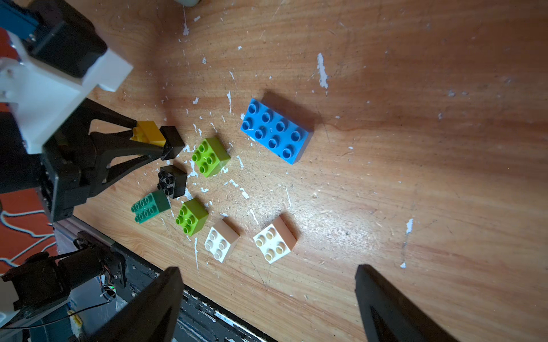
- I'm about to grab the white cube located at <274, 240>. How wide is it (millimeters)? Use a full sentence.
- The real-world width of the white cube located at <274, 240> is close to 36 mm.
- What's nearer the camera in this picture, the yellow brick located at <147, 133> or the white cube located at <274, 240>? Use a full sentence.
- Between the yellow brick located at <147, 133> and the white cube located at <274, 240>, the one that comes first in depth is the white cube.
